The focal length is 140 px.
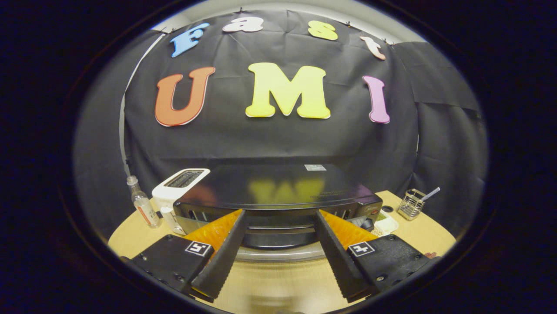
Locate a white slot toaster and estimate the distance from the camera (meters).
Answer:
(181, 186), 0.276 meters

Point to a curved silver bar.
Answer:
(278, 254)

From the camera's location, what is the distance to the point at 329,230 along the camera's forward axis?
0.099 metres

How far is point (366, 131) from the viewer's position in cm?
57.9

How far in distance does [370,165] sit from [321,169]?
45.7 cm

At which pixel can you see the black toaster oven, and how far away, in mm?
(278, 186), 242 mm

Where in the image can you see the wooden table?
(278, 283)

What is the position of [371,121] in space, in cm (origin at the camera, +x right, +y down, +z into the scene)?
(44.4, -21.4, 56.9)

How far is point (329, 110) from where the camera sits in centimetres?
54.8

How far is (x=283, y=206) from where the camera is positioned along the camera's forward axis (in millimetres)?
175

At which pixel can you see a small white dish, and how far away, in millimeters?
[386,224], 295 millimeters

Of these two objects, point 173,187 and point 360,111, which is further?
point 360,111

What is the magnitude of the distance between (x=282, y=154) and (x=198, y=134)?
356 millimetres

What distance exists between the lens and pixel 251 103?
1.651 feet

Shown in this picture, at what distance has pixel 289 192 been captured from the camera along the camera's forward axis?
220 mm

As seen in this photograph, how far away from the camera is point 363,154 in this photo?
604 millimetres

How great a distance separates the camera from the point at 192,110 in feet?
1.508

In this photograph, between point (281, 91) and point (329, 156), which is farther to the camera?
point (329, 156)

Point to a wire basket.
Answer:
[411, 204]

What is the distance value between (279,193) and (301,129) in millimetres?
395

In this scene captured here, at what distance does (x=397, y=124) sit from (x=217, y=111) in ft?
3.087

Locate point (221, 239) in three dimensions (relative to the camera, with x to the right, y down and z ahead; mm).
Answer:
(-47, 71, 84)

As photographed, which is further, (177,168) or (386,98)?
(386,98)
